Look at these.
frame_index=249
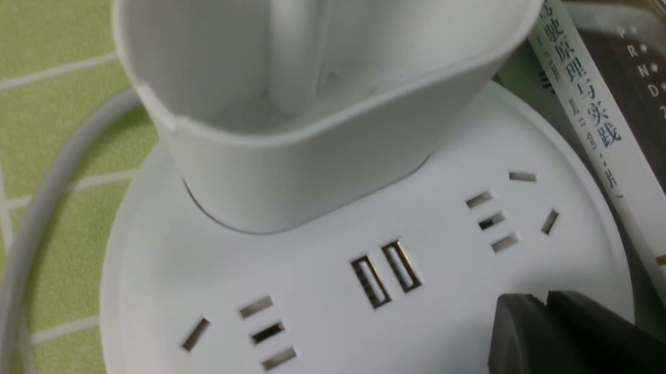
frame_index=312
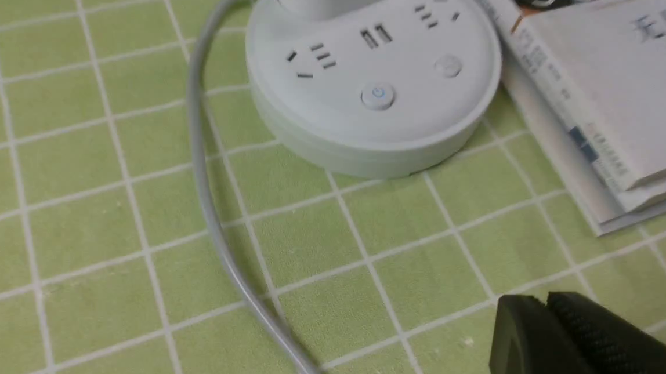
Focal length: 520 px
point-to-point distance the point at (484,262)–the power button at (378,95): 10.0 cm
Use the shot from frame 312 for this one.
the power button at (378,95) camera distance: 26.4 cm
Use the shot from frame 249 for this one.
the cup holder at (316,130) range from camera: 7.7 cm
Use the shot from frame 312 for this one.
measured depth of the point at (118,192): 27.2 cm
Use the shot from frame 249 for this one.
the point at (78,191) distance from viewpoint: 15.7 cm
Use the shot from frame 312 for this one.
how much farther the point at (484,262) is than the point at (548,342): 16.8 cm
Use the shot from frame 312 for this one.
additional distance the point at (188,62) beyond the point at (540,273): 5.3 cm
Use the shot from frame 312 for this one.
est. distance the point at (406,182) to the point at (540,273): 8.2 cm
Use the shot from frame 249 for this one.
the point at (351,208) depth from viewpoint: 13.1 cm
